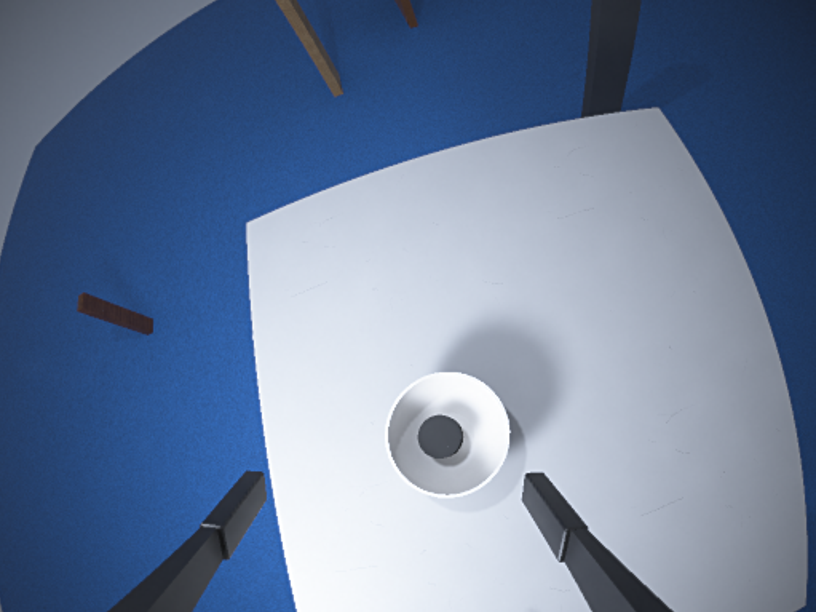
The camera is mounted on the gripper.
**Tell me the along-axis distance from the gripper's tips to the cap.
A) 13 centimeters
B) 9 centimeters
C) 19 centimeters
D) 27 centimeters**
D

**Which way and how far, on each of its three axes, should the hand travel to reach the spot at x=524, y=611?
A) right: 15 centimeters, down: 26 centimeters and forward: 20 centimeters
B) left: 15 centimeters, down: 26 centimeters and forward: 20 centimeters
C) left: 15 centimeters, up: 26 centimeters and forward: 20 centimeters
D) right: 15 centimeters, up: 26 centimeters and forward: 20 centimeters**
A

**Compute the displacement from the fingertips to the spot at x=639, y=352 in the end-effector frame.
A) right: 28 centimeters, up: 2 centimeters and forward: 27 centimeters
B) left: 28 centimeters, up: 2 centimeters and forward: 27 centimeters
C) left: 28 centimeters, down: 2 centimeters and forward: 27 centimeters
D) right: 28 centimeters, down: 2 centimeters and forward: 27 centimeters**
A

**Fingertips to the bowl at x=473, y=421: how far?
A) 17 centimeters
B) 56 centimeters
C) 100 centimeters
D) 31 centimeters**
D

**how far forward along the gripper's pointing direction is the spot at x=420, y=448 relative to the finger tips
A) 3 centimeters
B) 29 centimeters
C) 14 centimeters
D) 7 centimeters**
B

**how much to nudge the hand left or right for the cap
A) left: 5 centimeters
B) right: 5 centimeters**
B

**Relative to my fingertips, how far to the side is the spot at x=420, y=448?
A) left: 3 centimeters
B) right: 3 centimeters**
B

